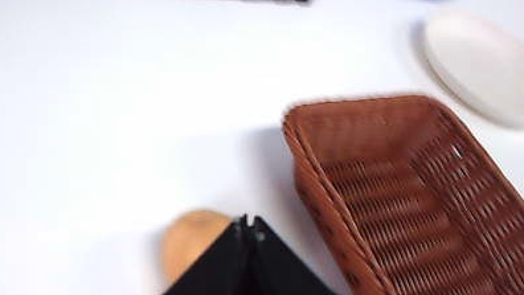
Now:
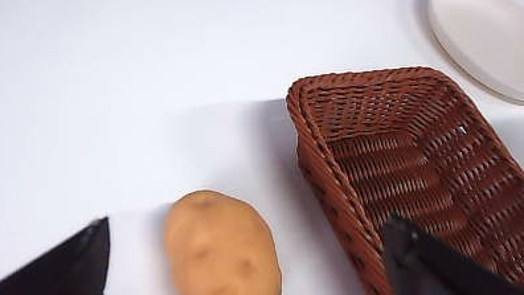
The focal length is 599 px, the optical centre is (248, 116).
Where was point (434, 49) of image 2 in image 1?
[429, 77]
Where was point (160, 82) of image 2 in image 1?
[161, 110]
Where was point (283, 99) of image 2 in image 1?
[279, 124]
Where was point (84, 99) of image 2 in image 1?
[87, 126]
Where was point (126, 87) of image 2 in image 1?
[128, 115]
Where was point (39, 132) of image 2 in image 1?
[44, 157]
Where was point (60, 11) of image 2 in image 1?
[66, 45]
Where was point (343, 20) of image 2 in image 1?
[339, 52]
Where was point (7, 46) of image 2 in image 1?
[15, 78]
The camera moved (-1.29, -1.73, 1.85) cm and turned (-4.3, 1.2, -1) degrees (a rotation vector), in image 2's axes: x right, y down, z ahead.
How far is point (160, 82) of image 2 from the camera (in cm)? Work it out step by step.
Match in image 1: (161, 110)
Lens distortion: small
Corrected for the turn = (161, 110) rotated by (4.3, -1.2, 1) degrees = (148, 63)
Shift in y = 63 - 82 = -19 px
Pixels from centre = 63 - 116 = -53 px
Depth = (focal length · move down - pixels from centre · move ahead) / shift = (599 · (-1.73) - (-53) · 1.85) / (-19) = (-1036.27 - (-98.05)) / (-19) = -938.22 / (-19) = 49.4 cm
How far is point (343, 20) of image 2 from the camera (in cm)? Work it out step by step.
Match in image 1: (339, 52)
Lens distortion: small
Corrected for the turn = (339, 52) rotated by (4.3, -1.2, 1) degrees = (329, 8)
Shift in x = 329 - 343 = -14 px
Pixels from centre = 329 - 248 = 81 px
Depth = (focal length · move right - pixels from centre · move ahead) / shift = (599 · (-1.29) - 81 · 1.85) / (-14) = (-772.71 - 149.85) / (-14) = -922.56 / (-14) = 65.9 cm
